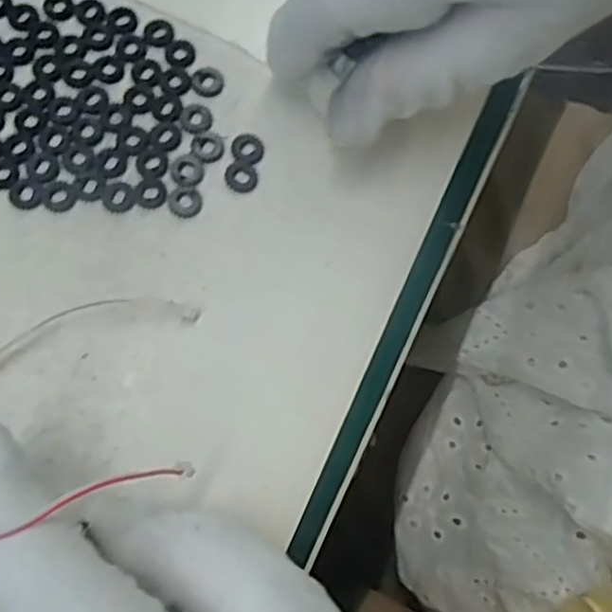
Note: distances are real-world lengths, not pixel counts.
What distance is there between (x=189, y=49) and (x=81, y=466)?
140mm

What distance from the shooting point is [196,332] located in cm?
20.9

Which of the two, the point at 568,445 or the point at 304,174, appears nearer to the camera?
the point at 304,174

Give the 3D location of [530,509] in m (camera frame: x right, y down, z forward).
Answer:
(0.107, 0.097, 0.346)

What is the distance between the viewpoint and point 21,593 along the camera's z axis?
14.4 centimetres

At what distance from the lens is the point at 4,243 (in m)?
0.211

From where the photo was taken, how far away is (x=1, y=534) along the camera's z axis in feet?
0.479

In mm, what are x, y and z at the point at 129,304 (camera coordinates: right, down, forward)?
(-53, 0, 208)

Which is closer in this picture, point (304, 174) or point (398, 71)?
point (398, 71)

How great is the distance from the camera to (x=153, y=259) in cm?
21.4

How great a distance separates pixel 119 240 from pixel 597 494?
22.7 centimetres

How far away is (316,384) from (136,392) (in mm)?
53

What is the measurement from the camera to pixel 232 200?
221 mm

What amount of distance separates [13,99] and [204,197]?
0.237 feet

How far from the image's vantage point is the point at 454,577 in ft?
1.115

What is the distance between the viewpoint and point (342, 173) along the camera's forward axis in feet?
0.731

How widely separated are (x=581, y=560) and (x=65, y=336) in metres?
0.244

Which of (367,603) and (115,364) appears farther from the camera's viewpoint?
(367,603)

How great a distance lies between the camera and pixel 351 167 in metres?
0.222

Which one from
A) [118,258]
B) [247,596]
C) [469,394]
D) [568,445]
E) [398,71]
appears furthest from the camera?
[469,394]

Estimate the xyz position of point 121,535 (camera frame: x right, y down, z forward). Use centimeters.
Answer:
(-4.5, 5.6, 17.2)

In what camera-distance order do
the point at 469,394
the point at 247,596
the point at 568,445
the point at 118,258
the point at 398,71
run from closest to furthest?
the point at 247,596, the point at 398,71, the point at 118,258, the point at 568,445, the point at 469,394

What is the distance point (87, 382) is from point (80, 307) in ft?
0.075
